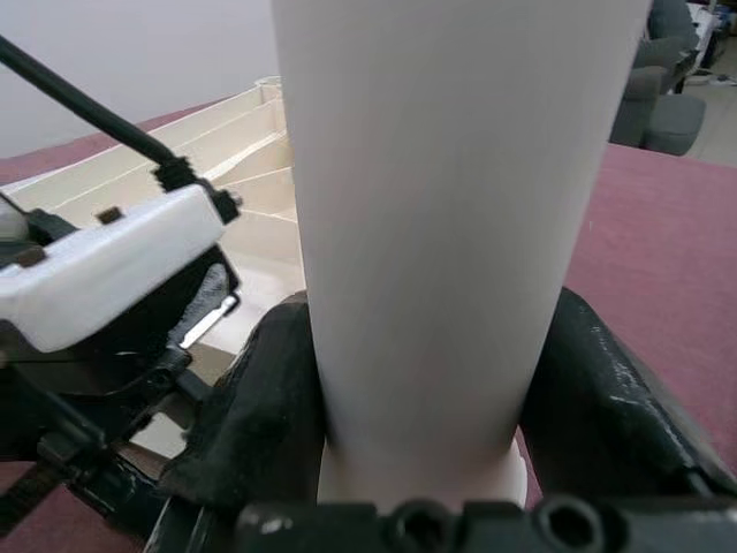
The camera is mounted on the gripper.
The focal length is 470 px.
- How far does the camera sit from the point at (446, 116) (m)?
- Close to 0.050m.
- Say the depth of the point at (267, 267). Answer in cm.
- Looks like 28.2cm.
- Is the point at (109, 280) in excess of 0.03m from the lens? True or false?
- true
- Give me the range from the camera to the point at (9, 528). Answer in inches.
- Roughly 4.6in from the viewpoint.
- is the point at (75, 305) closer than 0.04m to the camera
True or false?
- false
